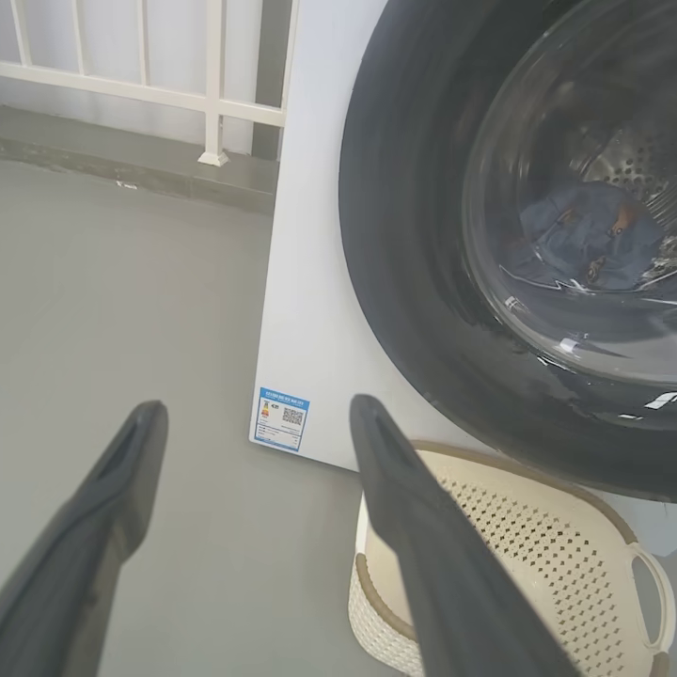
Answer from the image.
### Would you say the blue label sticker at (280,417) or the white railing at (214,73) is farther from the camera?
white railing

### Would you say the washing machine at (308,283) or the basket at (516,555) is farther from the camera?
basket

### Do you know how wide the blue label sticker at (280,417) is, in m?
0.064

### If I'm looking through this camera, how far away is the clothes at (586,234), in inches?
18.5

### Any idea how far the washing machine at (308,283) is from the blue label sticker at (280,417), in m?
0.203

